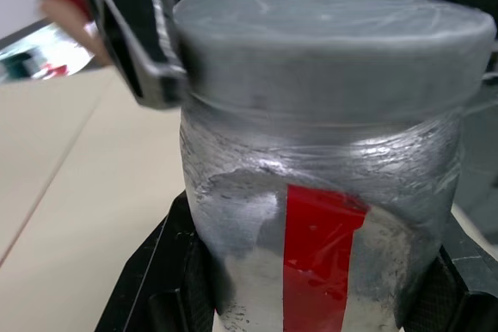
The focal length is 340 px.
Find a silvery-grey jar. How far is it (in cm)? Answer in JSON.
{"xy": [319, 282], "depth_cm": 5.9}
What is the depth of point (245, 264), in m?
0.06
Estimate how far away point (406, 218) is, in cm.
5.4
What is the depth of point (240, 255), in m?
0.06
